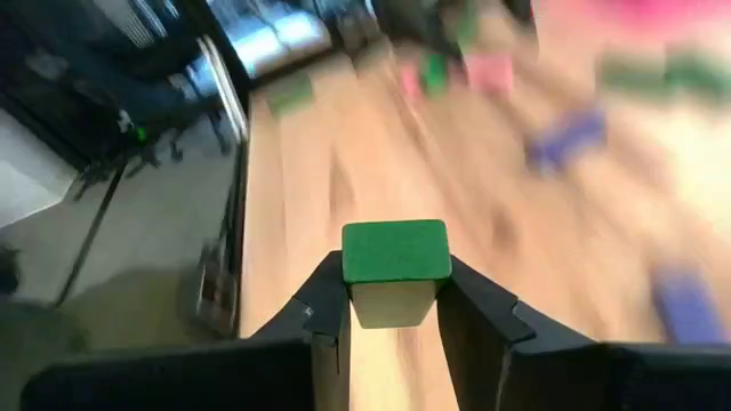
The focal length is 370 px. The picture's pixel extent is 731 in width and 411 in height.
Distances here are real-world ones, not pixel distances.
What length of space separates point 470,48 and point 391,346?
41.8 centimetres

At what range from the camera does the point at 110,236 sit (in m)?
2.124

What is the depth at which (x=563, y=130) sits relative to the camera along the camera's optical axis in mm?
361

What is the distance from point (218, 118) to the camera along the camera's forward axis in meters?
0.630

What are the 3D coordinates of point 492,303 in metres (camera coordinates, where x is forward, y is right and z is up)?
(0.075, 0.024, -0.020)

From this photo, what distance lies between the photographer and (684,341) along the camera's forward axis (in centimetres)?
22.1

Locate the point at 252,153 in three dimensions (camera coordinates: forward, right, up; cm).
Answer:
(51.9, -16.9, 7.3)

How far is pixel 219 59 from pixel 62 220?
2.640 meters

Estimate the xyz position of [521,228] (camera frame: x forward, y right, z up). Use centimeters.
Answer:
(30.7, 12.1, -1.9)

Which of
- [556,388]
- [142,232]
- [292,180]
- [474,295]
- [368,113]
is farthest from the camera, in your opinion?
[142,232]

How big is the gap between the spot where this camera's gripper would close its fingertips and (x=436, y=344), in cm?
18.3

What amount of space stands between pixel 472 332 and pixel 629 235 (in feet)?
0.861

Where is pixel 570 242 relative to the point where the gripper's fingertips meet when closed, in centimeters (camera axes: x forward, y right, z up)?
(17.7, 14.1, -1.0)

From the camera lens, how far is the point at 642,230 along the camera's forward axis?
0.899 ft

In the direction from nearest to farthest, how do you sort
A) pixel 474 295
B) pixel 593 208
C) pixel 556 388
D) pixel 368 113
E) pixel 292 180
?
pixel 556 388
pixel 474 295
pixel 593 208
pixel 292 180
pixel 368 113

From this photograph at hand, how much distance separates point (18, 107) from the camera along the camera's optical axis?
94.46 inches

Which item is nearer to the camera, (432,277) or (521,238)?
(432,277)

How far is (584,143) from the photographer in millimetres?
343

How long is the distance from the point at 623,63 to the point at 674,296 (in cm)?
27.2

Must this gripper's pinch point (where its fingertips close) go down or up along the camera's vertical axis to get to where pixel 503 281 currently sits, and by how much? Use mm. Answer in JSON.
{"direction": "down", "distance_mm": 39}

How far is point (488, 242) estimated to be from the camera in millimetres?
309

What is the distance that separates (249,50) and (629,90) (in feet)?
1.793

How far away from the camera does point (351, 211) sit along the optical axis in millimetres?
384

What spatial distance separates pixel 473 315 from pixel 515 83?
419mm

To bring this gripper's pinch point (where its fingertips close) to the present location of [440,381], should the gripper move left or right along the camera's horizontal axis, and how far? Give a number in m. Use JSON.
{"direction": "right", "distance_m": 0.034}

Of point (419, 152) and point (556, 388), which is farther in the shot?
point (419, 152)

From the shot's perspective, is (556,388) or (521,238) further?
(521,238)
